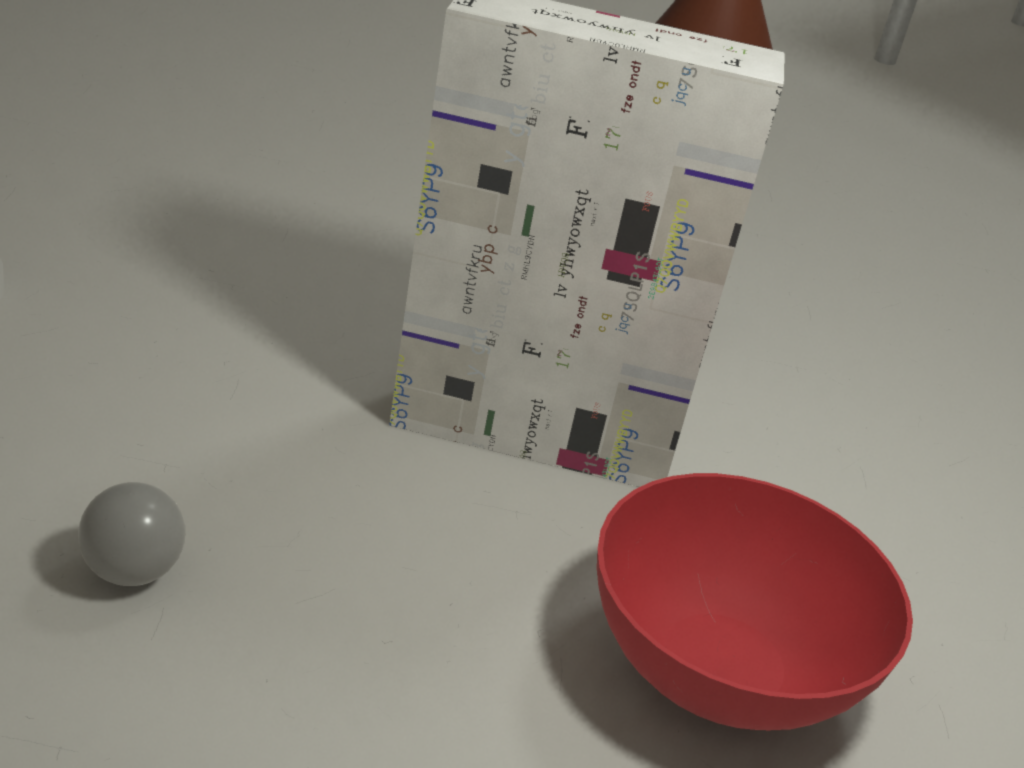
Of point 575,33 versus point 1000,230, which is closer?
point 575,33

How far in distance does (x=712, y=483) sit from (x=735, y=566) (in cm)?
5.4

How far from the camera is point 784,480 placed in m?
0.91

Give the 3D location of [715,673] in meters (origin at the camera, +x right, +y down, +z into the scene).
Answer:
(0.115, 0.163, 0.738)

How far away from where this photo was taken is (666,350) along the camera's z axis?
0.81 meters

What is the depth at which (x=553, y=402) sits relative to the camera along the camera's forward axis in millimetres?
848

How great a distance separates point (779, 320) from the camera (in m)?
1.09

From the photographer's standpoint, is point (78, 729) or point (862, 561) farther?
point (862, 561)

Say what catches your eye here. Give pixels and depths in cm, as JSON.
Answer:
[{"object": "box", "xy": [576, 231], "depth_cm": 77.9}]

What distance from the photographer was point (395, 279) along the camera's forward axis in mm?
1041

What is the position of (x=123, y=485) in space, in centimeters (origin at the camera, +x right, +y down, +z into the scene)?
(-21.1, 5.5, 71.1)

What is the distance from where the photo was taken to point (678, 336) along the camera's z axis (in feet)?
2.64

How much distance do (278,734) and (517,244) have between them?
1.036 feet

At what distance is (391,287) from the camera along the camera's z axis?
103.0 centimetres

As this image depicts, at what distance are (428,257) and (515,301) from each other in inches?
2.37

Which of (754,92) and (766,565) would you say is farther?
(766,565)

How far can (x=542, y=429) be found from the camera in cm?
86.1

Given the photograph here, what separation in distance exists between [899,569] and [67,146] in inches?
30.28
